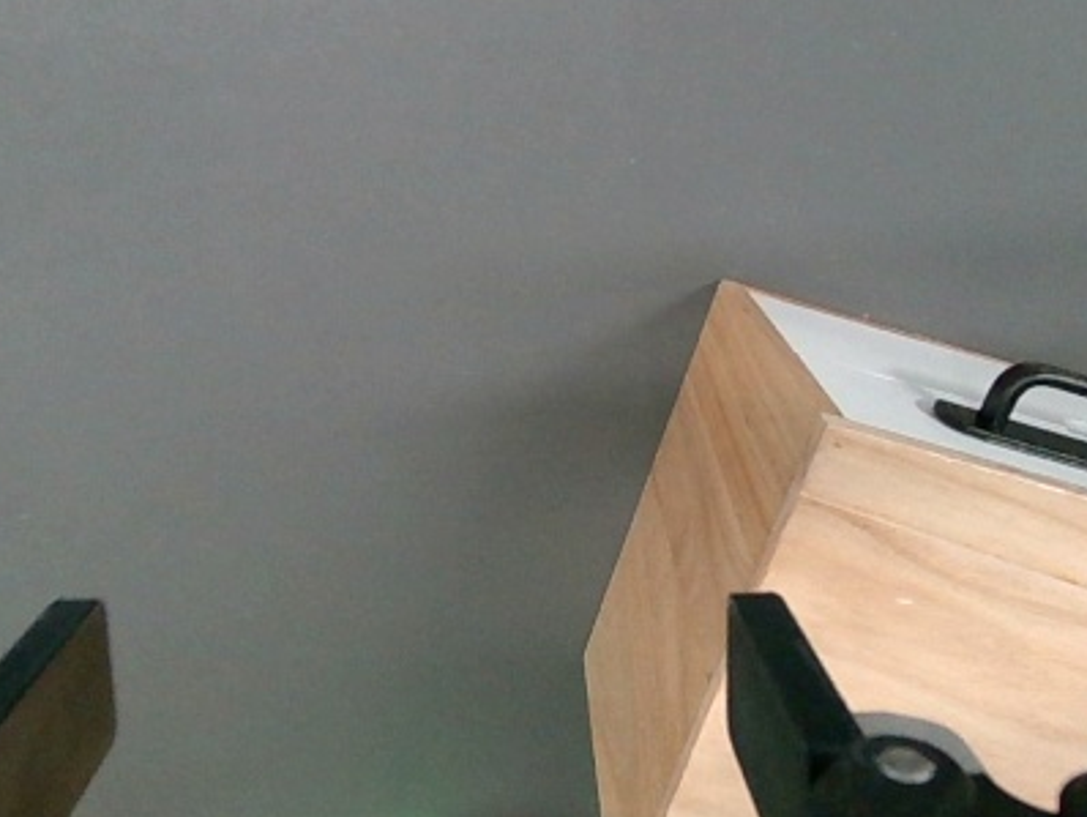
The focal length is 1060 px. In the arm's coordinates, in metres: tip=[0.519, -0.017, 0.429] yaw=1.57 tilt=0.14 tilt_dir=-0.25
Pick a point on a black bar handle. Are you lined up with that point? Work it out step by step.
Black bar handle: pixel (1017, 378)
Where the gripper would land: (495, 205)
Error right in the picture ≈ 0.222 m
Error up in the picture ≈ -0.051 m
Picture right, in the arm's axes = (cos(yaw), sin(yaw)) = (cos(1.57), sin(1.57)) = (0.001, 1.000)
Picture up, in the arm's axes = (-sin(yaw), cos(yaw)) = (-1.000, 0.001)
Move = error right × picture right + error up × picture up = 0.222 × (0.001, 1.000) + (-0.051) × (-1.000, 0.001) = (0.051, 0.222) m
Target = tip + move = (0.519, -0.017) + (0.051, 0.222) = (0.570, 0.205) m
Distance to move = √(0.051² + 0.222²) = 0.228 m
Lined up (within 0.02 m)? 0.228 ≥ 0.02, so no
